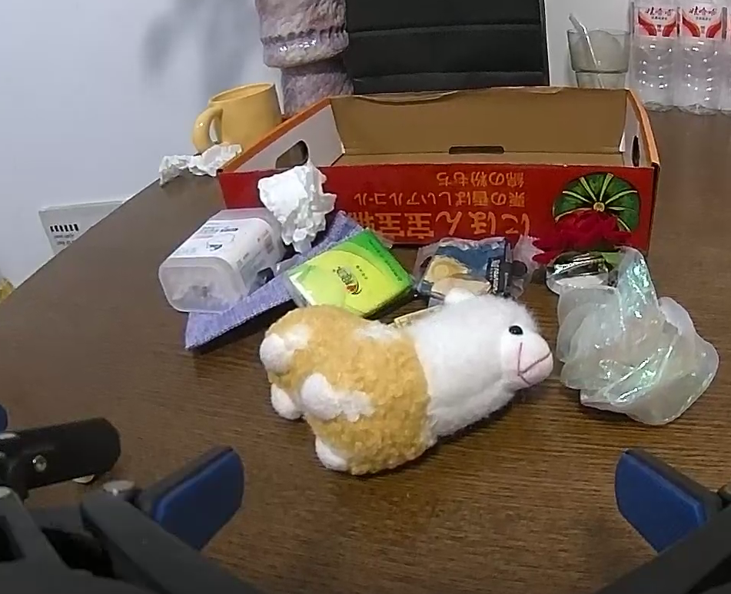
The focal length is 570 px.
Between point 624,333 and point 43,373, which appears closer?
point 624,333

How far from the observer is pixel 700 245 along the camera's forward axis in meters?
0.370

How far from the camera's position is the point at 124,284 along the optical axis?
478 millimetres

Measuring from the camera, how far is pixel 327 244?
398mm

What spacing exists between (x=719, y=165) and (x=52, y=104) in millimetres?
1296

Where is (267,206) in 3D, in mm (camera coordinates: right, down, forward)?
(-69, -63, 392)

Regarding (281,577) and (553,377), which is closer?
(281,577)

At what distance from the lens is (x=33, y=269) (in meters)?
1.493

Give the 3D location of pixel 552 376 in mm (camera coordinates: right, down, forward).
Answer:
(97, 41, 285)

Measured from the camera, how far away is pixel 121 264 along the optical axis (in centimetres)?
51.5

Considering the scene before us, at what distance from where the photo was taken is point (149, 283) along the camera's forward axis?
0.467 meters

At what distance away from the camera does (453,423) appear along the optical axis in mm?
244

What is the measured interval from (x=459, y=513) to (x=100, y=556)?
0.591ft

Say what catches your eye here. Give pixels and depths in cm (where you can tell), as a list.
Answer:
- red cardboard box [476, 206]: 38.4 cm
- plush sheep [407, 371]: 23.3 cm
- crumpled tissue [296, 202]: 38.1 cm
- crinkled plastic bag [634, 348]: 22.7 cm
- glass [597, 60]
- green packet [350, 279]: 35.2 cm

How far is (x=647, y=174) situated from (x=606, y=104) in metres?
0.226

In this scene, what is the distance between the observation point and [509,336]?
0.251 meters

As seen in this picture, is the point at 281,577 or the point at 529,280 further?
the point at 529,280

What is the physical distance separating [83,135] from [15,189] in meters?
0.382
